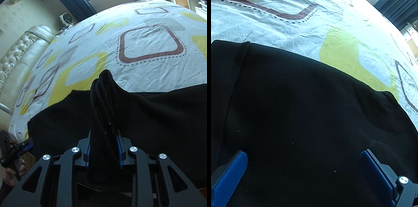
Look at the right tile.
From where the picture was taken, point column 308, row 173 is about four inches away.
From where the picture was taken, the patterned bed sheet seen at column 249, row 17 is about seven inches away.
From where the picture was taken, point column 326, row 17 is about twelve inches away.
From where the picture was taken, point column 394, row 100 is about ten inches away.
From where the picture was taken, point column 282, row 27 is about eight inches away.
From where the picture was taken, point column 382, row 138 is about seven inches away.
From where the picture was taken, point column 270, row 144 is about four inches away.
